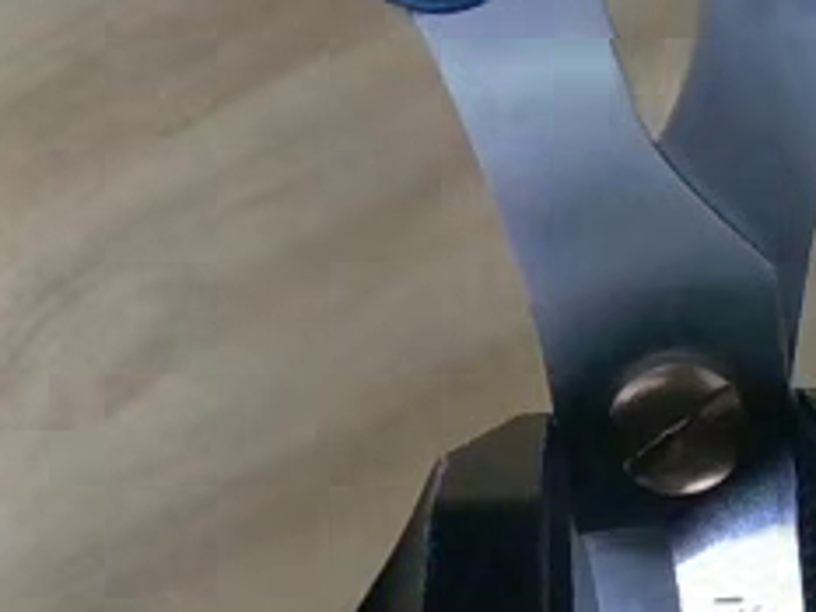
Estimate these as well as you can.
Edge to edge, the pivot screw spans 1 cm.
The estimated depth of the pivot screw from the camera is 10 cm.
